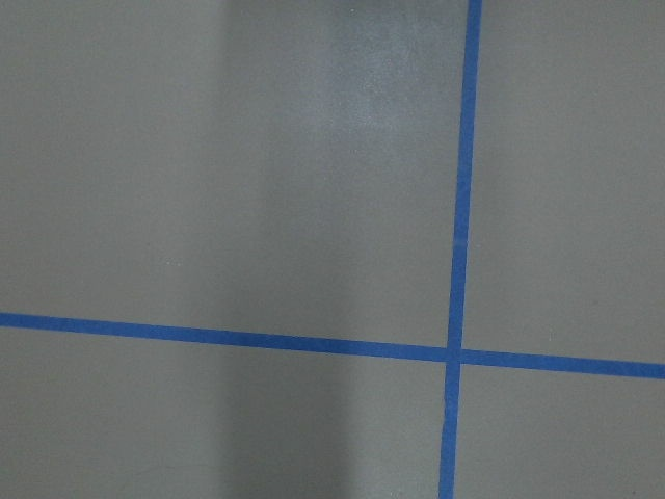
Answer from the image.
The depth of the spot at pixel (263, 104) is 36.1 centimetres.
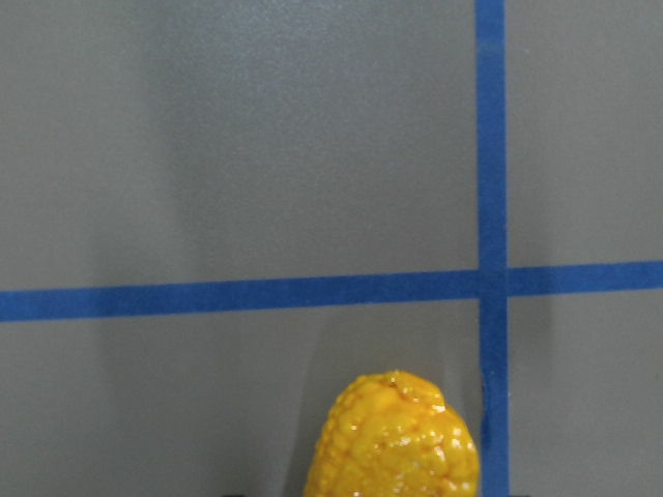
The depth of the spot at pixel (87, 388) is 16.1 centimetres.
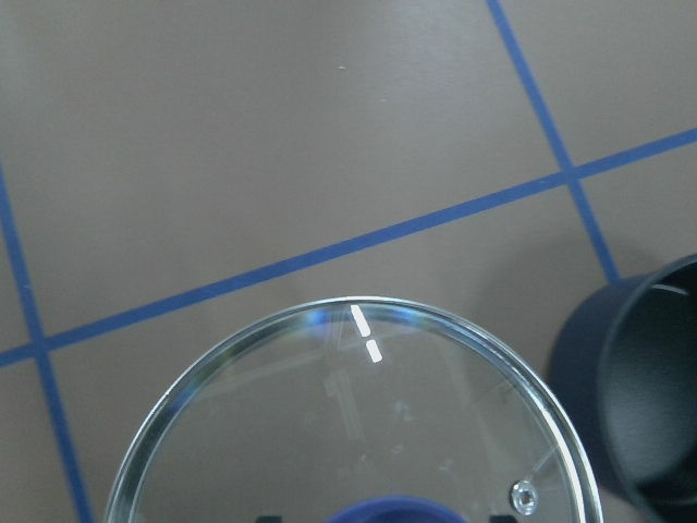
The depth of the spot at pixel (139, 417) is 34.9 centimetres.
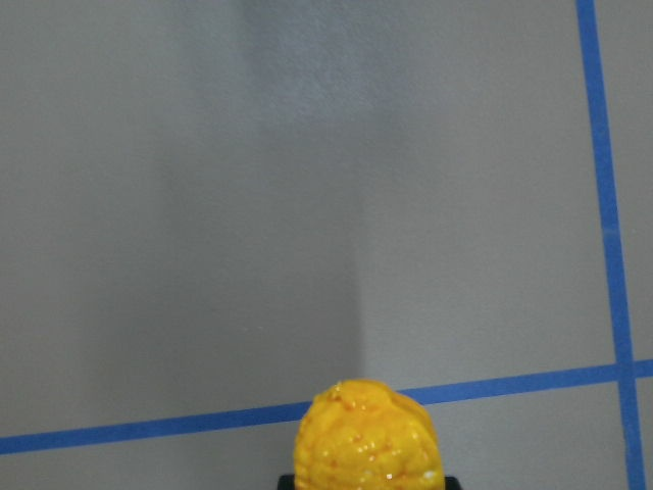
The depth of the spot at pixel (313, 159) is 26.8 centimetres.
